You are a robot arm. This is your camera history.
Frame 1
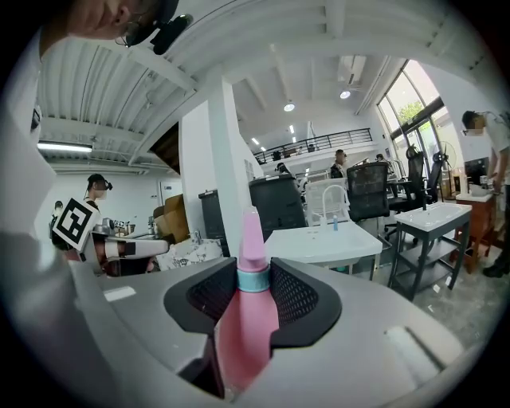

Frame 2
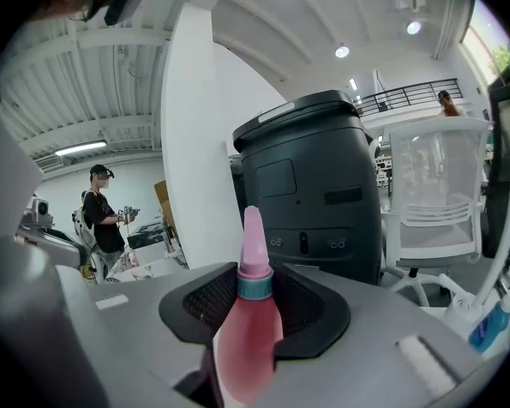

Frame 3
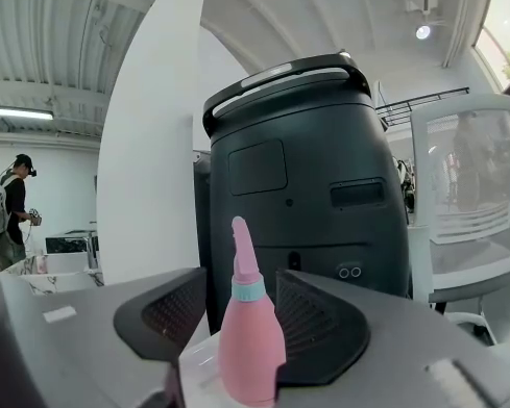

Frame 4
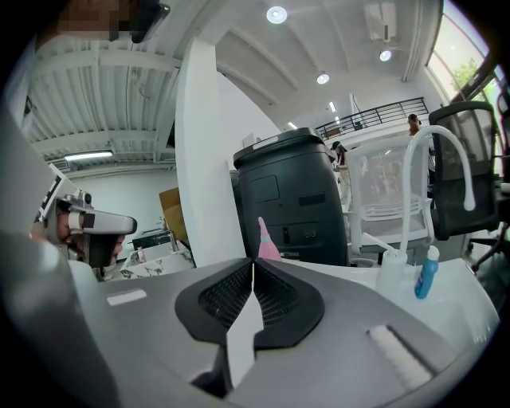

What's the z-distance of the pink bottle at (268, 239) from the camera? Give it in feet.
1.2 ft
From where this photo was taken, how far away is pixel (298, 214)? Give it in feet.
1.8 ft
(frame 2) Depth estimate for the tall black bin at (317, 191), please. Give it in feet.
1.3 ft
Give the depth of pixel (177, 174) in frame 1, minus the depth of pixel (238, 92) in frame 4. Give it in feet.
6.4 ft
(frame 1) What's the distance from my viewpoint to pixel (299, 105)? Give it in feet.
15.8 ft
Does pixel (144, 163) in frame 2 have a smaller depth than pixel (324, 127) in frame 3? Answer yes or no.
No
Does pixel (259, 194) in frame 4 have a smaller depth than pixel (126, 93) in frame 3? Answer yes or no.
No
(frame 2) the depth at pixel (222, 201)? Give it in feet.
1.6 ft
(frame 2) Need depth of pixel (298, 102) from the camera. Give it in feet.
1.0 ft
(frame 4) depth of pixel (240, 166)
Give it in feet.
2.3 ft
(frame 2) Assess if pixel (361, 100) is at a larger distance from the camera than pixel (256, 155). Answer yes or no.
Yes
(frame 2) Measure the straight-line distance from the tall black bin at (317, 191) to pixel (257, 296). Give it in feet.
1.2 ft
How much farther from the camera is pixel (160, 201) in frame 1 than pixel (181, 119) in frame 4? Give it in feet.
9.8 ft
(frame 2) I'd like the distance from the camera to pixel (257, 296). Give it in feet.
0.3 ft
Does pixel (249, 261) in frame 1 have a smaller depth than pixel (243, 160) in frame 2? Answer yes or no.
Yes
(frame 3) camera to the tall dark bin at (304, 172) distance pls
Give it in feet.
1.1 ft
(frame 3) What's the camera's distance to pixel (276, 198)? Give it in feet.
1.2 ft
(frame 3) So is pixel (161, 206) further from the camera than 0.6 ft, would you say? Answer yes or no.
Yes
